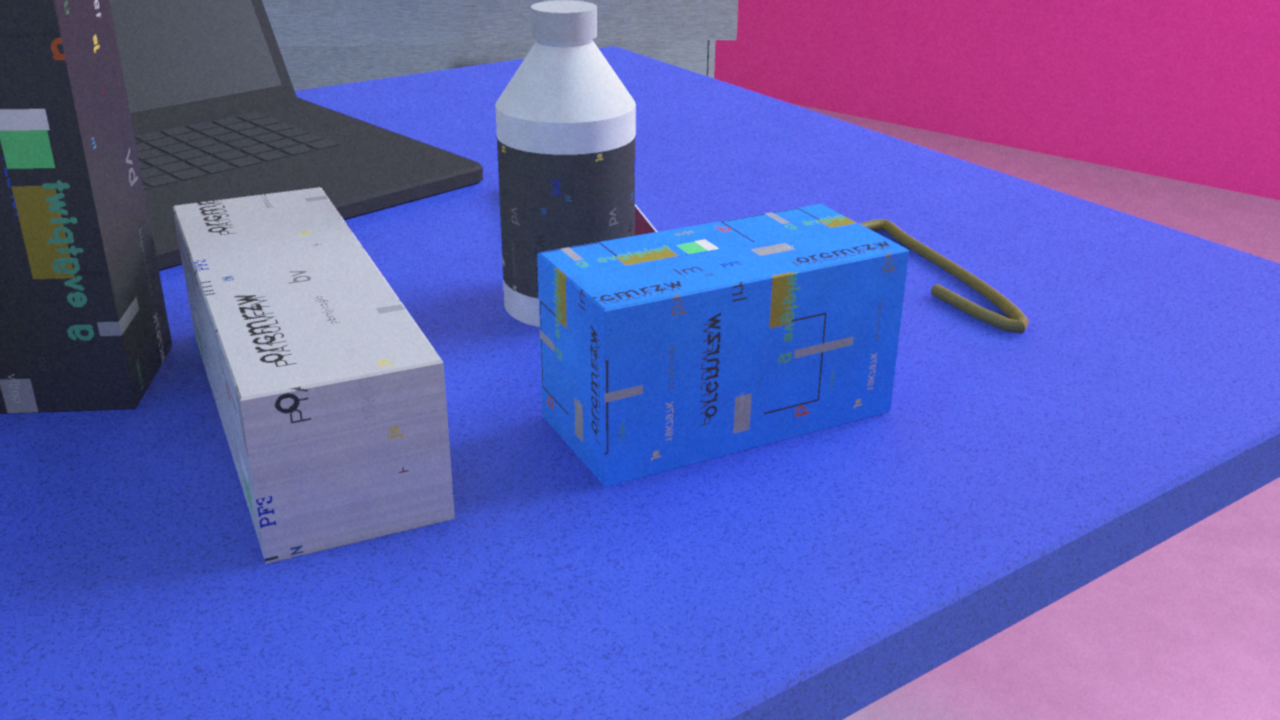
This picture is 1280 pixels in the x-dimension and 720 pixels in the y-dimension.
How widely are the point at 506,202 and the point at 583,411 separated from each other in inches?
5.92

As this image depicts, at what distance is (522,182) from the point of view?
1.834 ft

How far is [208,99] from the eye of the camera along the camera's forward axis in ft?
2.907

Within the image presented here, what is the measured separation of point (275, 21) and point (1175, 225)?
2.201m

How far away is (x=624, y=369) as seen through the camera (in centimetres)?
44.1

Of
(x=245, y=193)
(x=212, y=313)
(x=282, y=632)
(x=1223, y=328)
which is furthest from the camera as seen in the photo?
(x=245, y=193)

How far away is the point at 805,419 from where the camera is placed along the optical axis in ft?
1.618

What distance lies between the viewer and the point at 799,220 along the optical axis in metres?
0.510

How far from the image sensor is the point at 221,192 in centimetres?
72.6

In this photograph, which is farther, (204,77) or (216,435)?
(204,77)

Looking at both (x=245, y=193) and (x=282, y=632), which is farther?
(x=245, y=193)

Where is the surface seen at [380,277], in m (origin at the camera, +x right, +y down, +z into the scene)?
(-0.102, -0.032, 0.475)

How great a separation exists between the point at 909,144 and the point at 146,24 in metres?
0.554

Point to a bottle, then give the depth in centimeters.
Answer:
(561, 150), 54.6 centimeters

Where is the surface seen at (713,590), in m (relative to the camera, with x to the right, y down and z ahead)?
(0.025, 0.077, 0.404)

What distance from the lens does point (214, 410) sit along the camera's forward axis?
511mm

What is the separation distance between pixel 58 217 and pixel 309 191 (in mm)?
122

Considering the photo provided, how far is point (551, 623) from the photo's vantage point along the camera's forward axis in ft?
1.274
